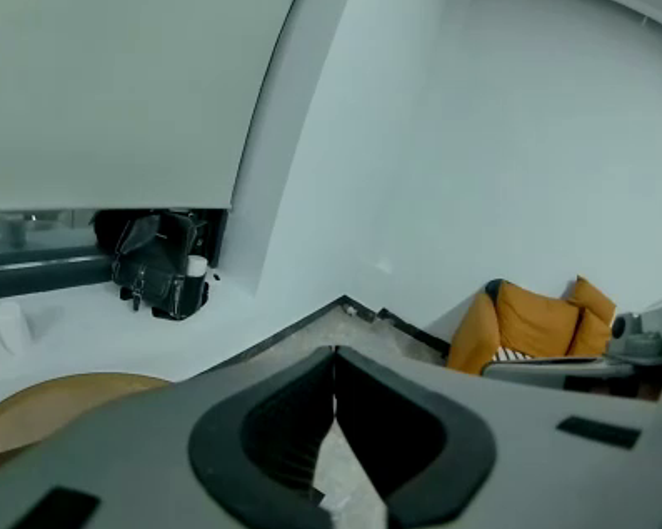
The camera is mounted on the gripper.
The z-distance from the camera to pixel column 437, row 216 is 150.9cm.
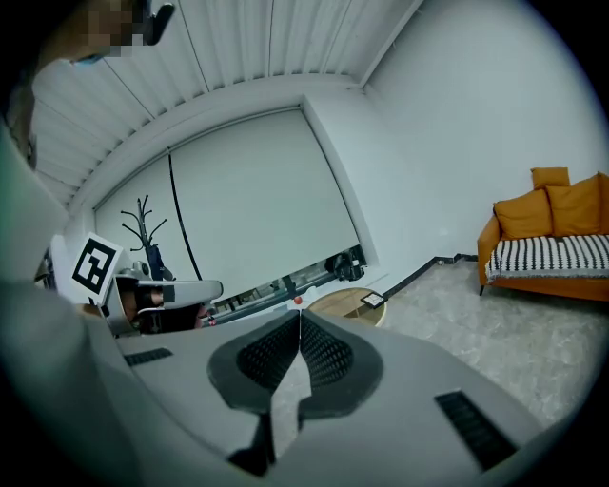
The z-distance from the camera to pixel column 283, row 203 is 143.6cm.
